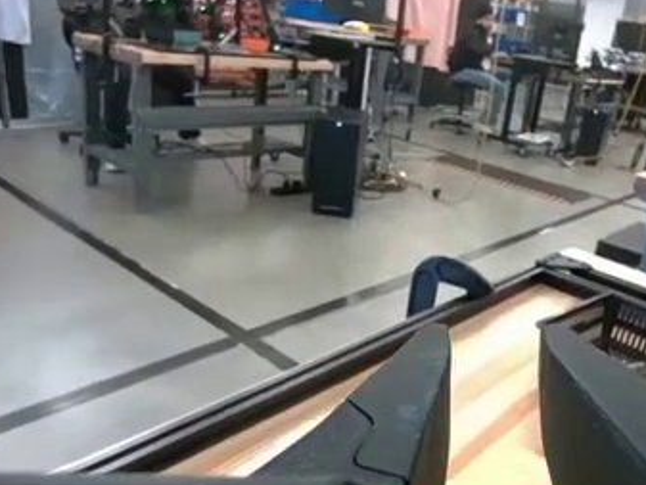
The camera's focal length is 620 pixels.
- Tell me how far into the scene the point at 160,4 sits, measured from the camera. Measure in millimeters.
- The point at 160,4 sits about 3500mm away.
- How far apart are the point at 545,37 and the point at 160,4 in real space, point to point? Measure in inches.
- roughly 134.8in
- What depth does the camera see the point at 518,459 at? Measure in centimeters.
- 46.0cm, roughly.
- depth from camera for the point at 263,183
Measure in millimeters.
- 4524mm.
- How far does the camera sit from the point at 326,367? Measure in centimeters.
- The depth is 54.8cm.
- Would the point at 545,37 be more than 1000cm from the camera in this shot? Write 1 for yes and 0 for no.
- 0
